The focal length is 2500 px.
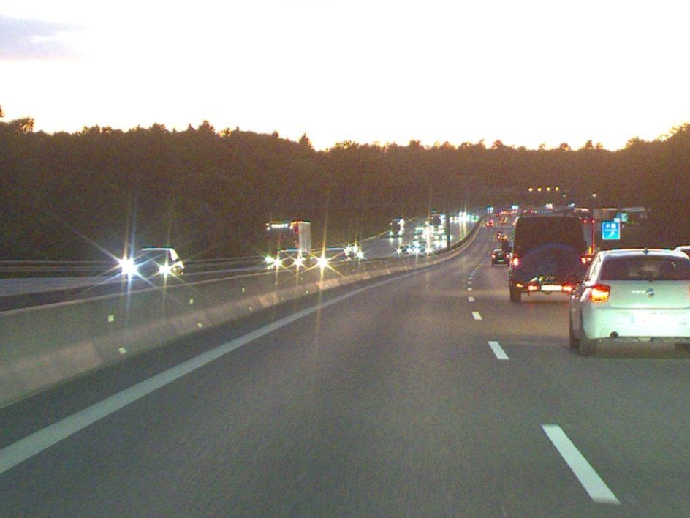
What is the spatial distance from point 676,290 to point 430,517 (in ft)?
57.8

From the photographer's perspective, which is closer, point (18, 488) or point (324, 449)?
point (18, 488)

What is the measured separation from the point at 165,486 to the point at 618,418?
708cm

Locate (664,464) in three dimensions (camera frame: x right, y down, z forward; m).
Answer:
(2.25, 1.43, 17.55)

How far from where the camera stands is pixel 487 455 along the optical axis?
60.1ft

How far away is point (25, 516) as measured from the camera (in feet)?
46.5

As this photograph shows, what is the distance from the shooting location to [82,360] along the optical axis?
2707 centimetres

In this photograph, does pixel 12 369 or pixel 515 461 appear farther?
pixel 12 369

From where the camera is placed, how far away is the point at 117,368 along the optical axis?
2894 centimetres

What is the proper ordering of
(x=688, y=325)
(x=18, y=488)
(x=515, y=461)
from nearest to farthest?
(x=18, y=488) → (x=515, y=461) → (x=688, y=325)

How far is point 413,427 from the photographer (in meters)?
20.9

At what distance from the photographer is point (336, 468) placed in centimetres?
1724

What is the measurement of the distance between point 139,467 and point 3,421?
14.5ft

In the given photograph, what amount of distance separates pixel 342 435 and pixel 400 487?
394 cm

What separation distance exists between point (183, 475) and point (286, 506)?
6.49 feet

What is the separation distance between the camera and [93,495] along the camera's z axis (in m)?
15.2

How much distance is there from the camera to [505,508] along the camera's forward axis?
14.6 meters

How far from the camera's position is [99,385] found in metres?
26.6

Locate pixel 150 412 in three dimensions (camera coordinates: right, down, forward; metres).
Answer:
(-1.76, 1.38, 22.72)

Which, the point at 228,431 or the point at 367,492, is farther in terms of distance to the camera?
the point at 228,431

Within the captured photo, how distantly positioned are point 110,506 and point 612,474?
12.6ft

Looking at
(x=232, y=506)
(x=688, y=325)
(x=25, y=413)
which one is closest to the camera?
(x=232, y=506)

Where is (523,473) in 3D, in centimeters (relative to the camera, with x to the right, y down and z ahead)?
(120, 144, 1682)
